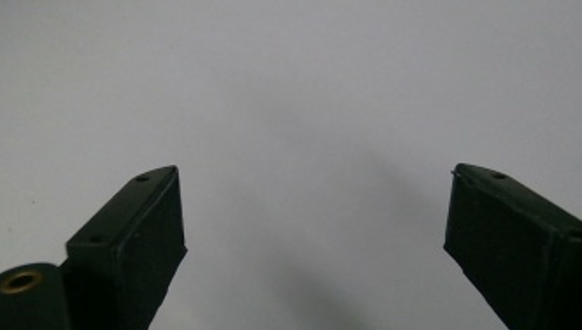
1. Point (197, 74) is how far from the camera? In inches, please. Format: JSON
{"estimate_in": 7.5}
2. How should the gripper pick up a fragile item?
Close slowly and gently
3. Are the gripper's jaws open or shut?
Open
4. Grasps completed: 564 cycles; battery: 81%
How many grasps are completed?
564 grasp cycles have been completed.
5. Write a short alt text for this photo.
Two black gripper fingers face each other over a plain, pale grey surface.
